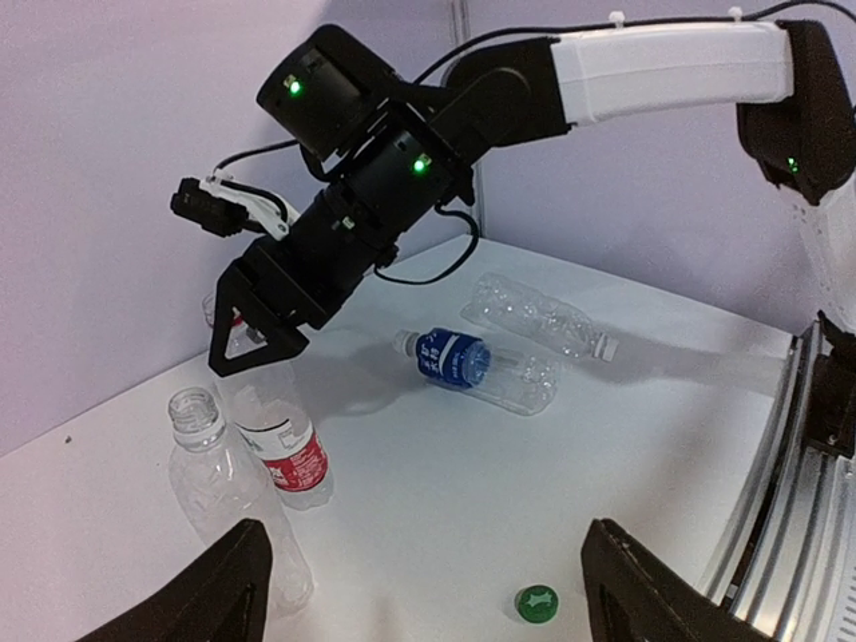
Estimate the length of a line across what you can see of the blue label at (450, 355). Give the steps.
Real span ≈ 5.9 cm
Edge pixels: (444, 383), (455, 334)
Span in pixels = √((455 − 444)² + (383 − 334)²) = 50 px
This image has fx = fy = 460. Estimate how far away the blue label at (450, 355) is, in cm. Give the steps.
Distance from the camera = focal length × real span ÷ span in pixels = 460 × 5.9 ÷ 50 = 54.3 cm
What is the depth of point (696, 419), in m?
0.44
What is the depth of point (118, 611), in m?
0.28
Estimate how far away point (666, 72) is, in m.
0.21
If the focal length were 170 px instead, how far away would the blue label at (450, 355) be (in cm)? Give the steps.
Distance from the camera = focal length × real span ÷ span in pixels = 170 × 5.9 ÷ 50 = 20.1 cm
